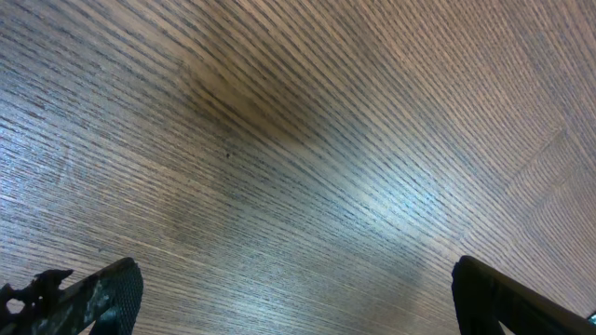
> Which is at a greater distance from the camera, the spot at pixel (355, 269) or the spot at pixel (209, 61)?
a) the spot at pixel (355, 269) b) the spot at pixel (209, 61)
a
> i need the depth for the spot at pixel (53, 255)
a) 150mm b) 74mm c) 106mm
c
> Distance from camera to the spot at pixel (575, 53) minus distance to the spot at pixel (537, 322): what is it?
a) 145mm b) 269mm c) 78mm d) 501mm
c
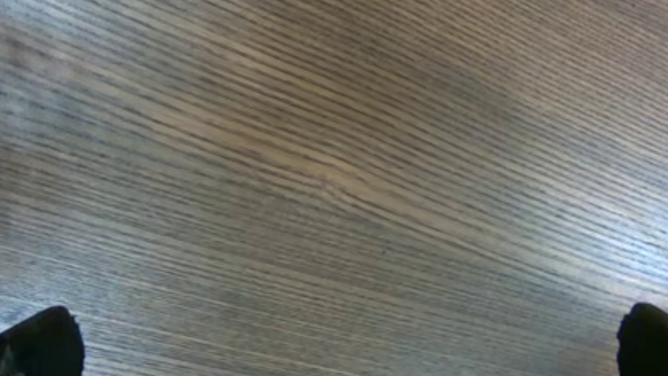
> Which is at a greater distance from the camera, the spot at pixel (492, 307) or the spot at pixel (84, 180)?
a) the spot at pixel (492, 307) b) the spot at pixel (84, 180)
a
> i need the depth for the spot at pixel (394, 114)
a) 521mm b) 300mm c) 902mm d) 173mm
d
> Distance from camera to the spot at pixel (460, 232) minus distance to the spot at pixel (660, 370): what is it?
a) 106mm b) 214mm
a
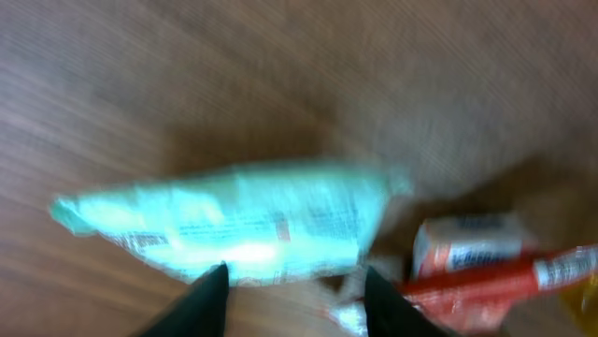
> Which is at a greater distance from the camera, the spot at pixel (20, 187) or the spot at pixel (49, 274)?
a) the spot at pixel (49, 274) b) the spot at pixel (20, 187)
a
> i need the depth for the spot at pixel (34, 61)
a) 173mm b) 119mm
b
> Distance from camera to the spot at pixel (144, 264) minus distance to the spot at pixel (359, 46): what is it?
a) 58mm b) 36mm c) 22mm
a
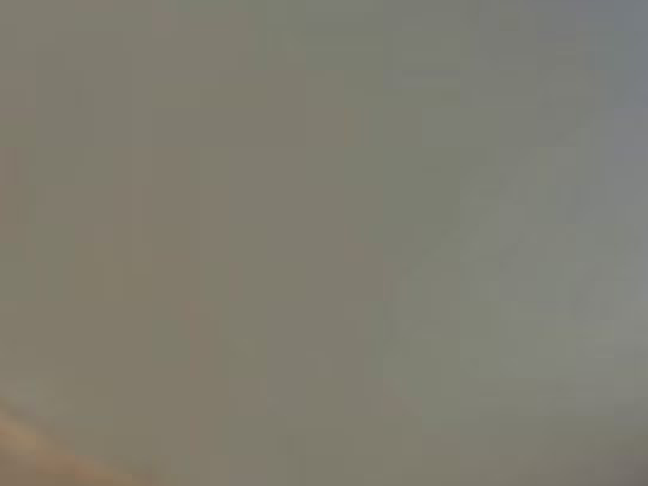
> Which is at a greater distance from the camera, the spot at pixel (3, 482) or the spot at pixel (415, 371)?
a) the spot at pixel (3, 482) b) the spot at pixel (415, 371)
b
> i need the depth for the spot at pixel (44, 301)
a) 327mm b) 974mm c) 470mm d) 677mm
d
